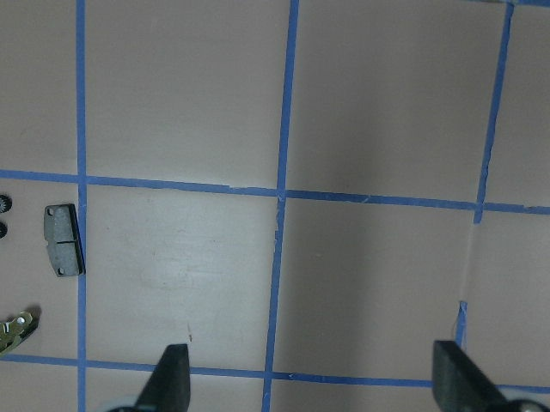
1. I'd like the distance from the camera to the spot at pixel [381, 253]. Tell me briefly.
The spot at pixel [381, 253] sits about 493 mm away.
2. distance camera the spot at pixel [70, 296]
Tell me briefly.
498 mm or so.
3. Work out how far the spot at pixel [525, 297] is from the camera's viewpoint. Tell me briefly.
The depth is 503 mm.
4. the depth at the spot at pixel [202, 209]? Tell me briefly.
482 mm from the camera.
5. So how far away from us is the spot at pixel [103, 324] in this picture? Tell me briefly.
About 504 mm from the camera.
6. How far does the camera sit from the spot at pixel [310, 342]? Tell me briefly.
The depth is 510 mm.
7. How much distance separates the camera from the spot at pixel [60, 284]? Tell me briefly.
The spot at pixel [60, 284] sits about 495 mm away.
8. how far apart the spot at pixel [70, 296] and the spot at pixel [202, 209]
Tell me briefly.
Just about 202 mm.
